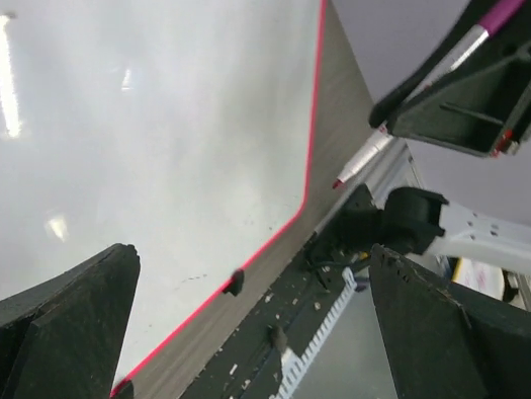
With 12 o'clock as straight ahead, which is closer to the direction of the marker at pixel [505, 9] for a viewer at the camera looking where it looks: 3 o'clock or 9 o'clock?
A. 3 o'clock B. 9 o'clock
A.
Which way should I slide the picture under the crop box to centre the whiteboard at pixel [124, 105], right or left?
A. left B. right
B.
